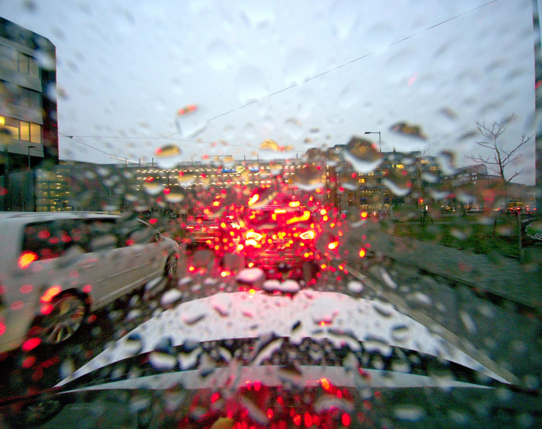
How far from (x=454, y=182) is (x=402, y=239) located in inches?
1299

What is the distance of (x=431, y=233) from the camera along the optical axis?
37.2ft

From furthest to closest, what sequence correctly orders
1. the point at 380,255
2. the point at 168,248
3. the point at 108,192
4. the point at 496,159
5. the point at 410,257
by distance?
1. the point at 108,192
2. the point at 496,159
3. the point at 380,255
4. the point at 410,257
5. the point at 168,248

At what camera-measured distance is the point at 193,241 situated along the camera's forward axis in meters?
9.94

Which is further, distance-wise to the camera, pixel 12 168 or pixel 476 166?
pixel 12 168

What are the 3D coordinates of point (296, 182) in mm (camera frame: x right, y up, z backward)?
(2876, 4061, -27217)

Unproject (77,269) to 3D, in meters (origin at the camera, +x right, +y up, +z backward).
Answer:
(-2.55, -0.71, -2.63)

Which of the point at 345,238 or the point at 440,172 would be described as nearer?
the point at 345,238

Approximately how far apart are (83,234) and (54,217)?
0.36 metres

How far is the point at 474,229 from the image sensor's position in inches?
474

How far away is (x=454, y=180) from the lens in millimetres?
32050

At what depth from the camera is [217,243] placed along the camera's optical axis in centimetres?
994

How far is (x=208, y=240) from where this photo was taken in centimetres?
995

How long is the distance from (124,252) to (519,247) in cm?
895

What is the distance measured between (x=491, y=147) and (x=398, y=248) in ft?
20.0

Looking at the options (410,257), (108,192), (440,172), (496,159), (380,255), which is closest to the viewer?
(410,257)

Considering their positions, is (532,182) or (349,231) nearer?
(532,182)

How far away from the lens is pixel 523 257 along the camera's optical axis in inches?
211

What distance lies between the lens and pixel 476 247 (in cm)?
689

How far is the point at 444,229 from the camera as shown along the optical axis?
1287 cm

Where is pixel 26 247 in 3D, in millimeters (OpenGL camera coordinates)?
(-2545, -348, -2078)

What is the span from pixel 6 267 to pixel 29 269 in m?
0.18

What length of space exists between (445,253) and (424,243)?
1944 millimetres
